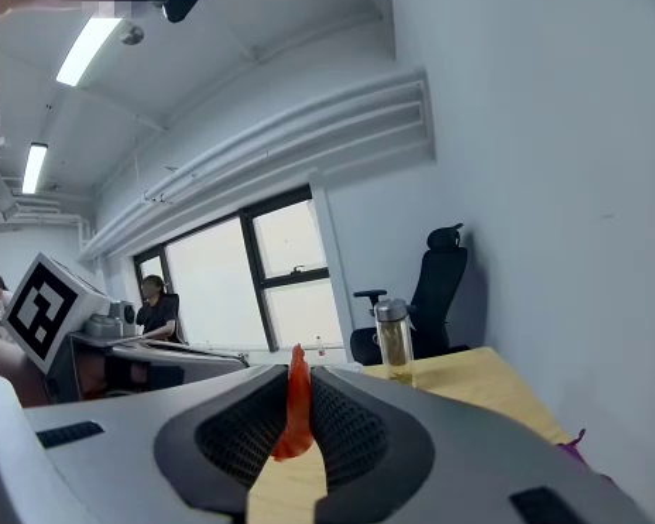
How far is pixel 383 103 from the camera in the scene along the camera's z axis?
52.65 inches

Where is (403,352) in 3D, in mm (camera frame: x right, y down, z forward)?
(155, 181, 406)

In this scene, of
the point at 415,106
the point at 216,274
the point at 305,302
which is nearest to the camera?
the point at 415,106

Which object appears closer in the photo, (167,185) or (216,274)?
(167,185)

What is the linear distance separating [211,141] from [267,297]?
1827 millimetres

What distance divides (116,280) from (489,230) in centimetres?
504.9

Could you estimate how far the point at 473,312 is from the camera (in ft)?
4.581

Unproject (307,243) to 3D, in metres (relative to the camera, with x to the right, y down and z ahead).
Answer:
(-0.211, -0.192, 2.193)

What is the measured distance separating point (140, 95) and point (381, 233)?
9.905 ft

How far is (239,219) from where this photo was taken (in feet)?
7.747

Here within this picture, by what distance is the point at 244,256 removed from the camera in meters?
2.391

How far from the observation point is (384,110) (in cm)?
141.6

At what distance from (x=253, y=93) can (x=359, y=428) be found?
8.115 ft

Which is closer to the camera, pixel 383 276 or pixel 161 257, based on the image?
pixel 383 276

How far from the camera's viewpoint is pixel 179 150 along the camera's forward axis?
197.3 centimetres

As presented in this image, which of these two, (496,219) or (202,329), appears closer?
(496,219)

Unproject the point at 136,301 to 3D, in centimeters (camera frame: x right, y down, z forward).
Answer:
(-335.2, 70.3, 286.3)

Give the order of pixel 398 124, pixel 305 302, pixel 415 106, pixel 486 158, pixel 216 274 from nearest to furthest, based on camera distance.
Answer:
pixel 486 158 → pixel 415 106 → pixel 398 124 → pixel 305 302 → pixel 216 274

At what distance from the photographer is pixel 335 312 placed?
2.192 metres

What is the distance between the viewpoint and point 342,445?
7.1cm

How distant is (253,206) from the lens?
226.4 centimetres

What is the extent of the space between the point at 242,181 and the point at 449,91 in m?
1.861

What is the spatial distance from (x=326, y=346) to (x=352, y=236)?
4.133 feet
